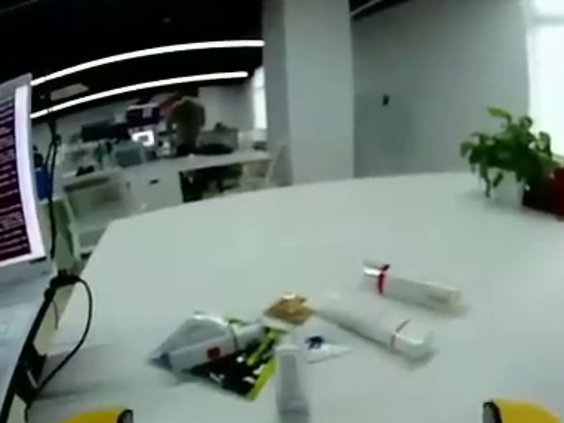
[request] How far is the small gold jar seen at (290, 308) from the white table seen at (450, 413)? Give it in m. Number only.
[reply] 0.267
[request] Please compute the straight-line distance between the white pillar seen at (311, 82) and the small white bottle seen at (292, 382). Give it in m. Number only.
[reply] 3.062
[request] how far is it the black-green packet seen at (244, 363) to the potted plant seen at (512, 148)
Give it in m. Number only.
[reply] 1.042
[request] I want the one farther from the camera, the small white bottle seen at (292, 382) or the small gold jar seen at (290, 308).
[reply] small gold jar
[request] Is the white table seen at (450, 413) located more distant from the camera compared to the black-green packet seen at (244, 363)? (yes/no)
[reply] no
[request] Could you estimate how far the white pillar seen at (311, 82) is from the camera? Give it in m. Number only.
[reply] 2.946
